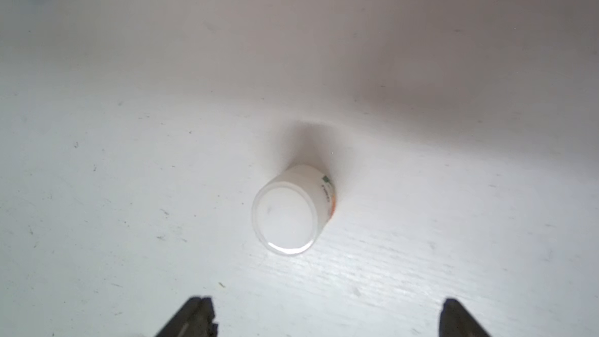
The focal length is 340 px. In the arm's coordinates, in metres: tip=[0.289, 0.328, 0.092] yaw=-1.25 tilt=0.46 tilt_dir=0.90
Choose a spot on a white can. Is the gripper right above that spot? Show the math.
White can: pixel (294, 205)
Going straight down, the gripper lands at: (361, 211)
Gap right in the image ~ -0.026 m
Gap up in the image ~ 0.011 m
Image right, in the arm's axes = (cos(yaw), sin(yaw)) = (cos(-1.25), sin(-1.25)) = (0.315, -0.949)
Image up, in the arm's axes = (-sin(yaw), cos(yaw)) = (0.949, 0.315)
Move = gap right * image right + gap up * image up = -0.026 * (0.315, -0.949) + 0.011 * (0.949, 0.315) = (0.002, 0.028) m
Target = tip + move = (0.289, 0.328) + (0.002, 0.028) = (0.291, 0.356) m
Length of the move = sqrt(0.002**2 + 0.028**2) = 0.028 m
Lined up (within 0.02 m)? 0.028 >= 0.02, so no
